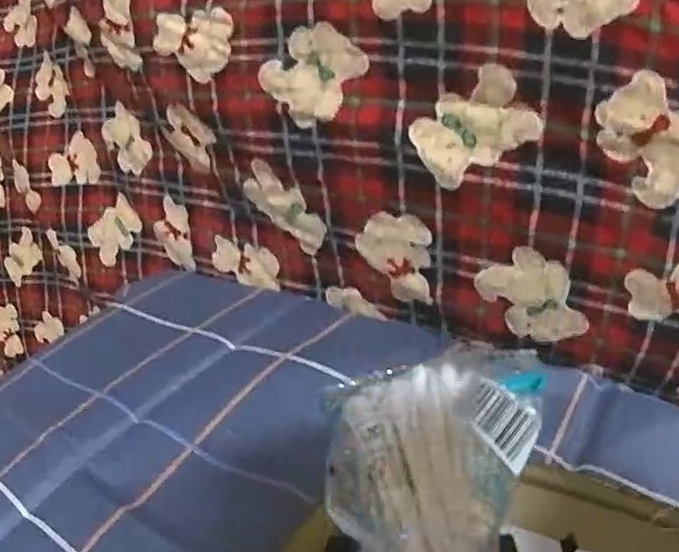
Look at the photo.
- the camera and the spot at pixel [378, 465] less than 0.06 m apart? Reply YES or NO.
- NO.
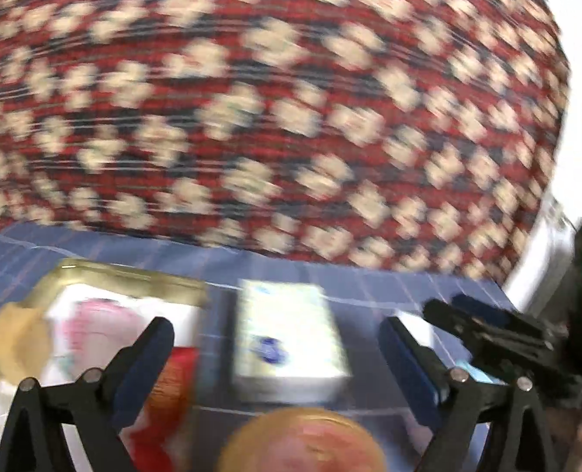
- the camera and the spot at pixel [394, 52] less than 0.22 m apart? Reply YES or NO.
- NO.
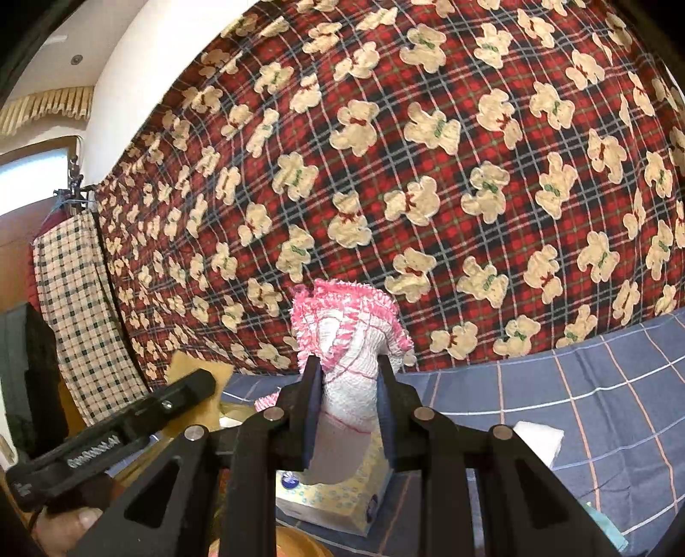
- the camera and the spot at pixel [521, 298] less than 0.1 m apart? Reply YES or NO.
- NO.
